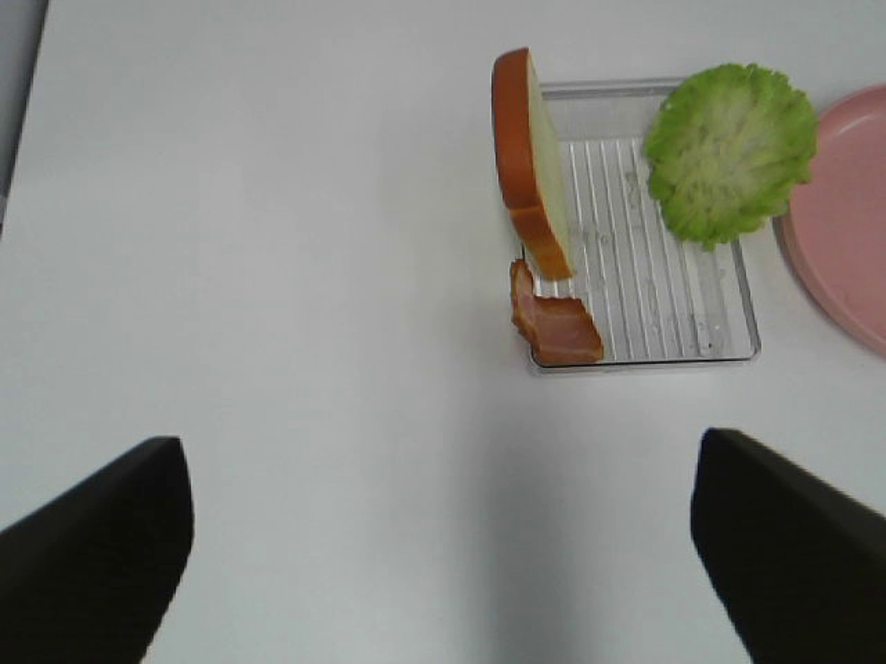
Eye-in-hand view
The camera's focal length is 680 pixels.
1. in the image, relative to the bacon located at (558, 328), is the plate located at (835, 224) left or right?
Right.
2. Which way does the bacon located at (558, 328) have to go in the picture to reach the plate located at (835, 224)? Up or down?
Up.
